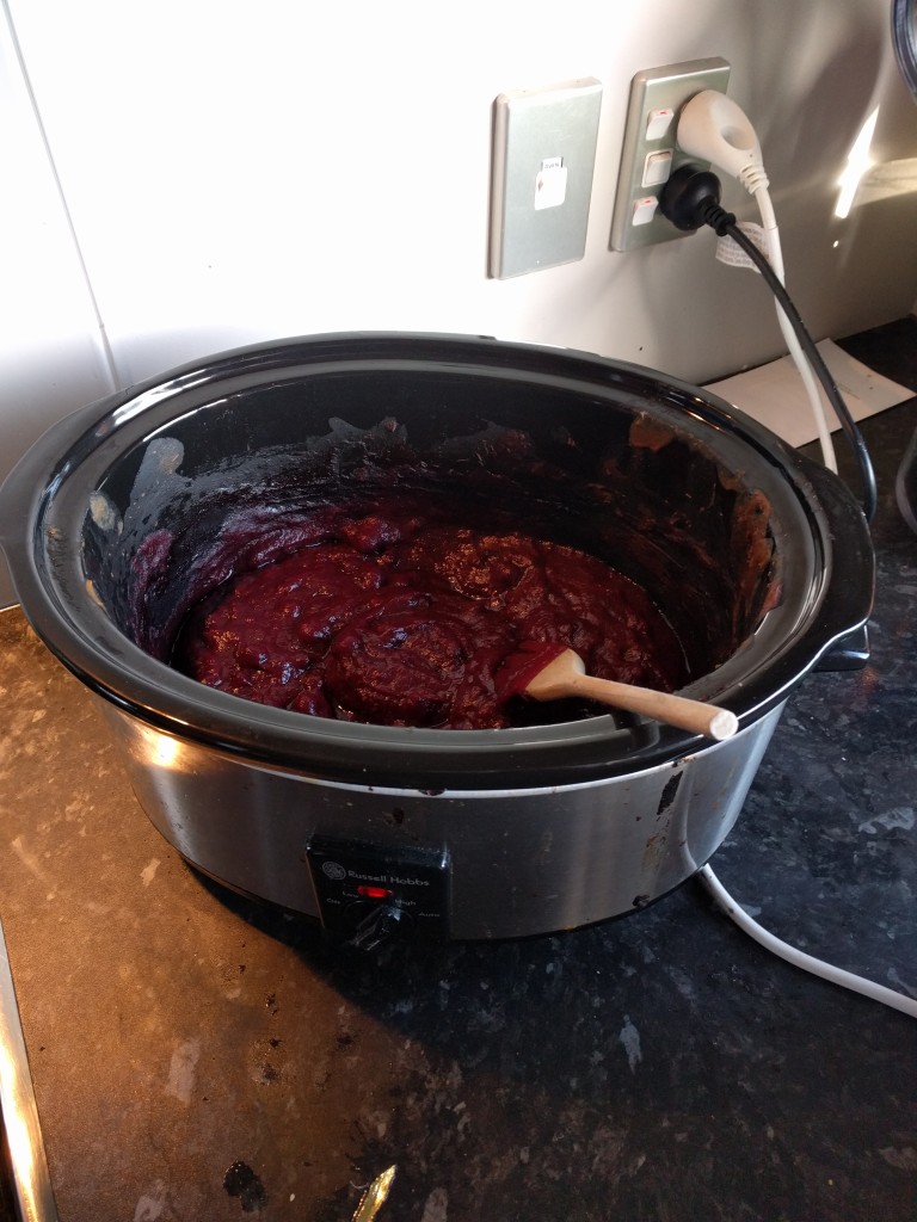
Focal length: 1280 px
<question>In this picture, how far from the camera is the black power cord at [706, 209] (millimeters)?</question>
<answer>approx. 767mm</answer>
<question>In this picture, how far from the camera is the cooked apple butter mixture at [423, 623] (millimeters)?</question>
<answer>approx. 681mm</answer>
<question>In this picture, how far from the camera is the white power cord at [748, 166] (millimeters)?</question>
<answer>approx. 737mm</answer>
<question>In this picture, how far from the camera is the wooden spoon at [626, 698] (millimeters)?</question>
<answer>approx. 494mm</answer>
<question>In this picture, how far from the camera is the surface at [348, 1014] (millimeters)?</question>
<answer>approx. 579mm</answer>
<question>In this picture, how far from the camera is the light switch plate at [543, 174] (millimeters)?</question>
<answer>approx. 722mm</answer>
